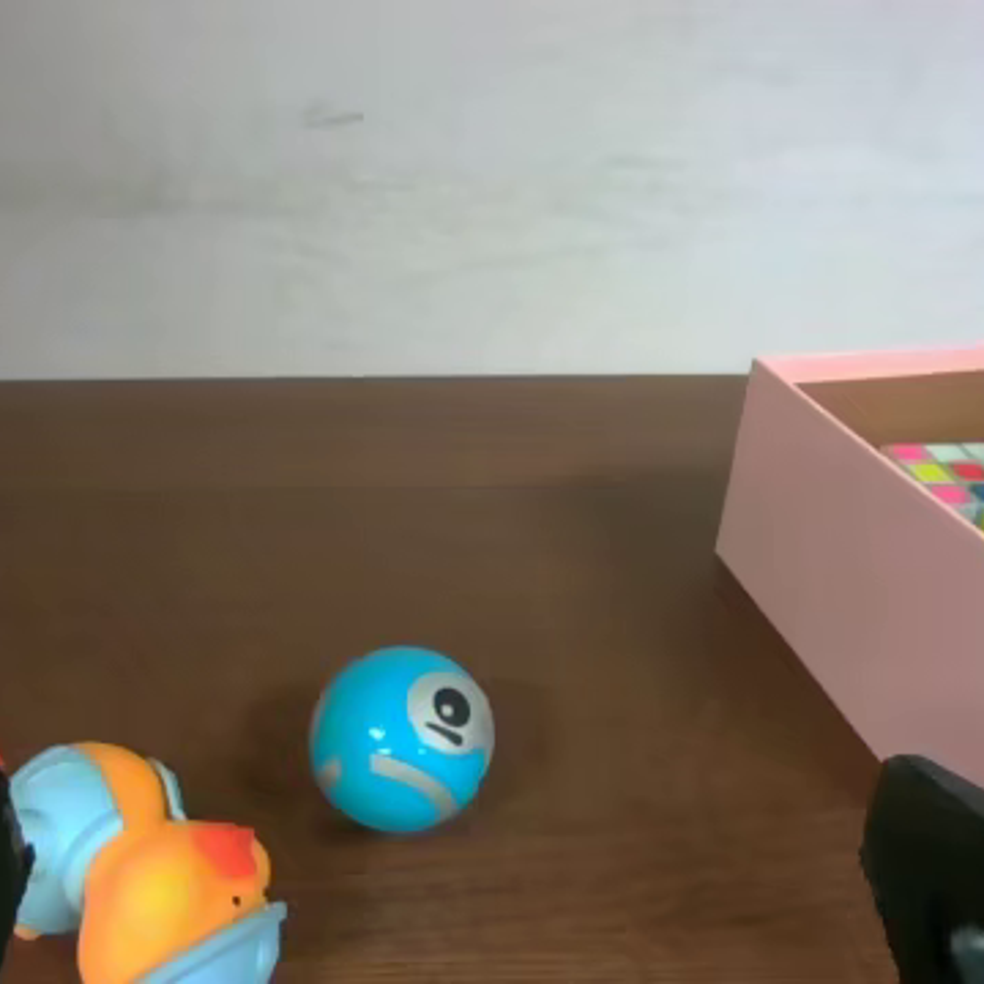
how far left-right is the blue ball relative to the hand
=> 15 mm to the left
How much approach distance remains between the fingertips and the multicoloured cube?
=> 275 mm
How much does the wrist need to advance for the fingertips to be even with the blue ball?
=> 134 mm
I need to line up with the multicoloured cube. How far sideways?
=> 227 mm to the right
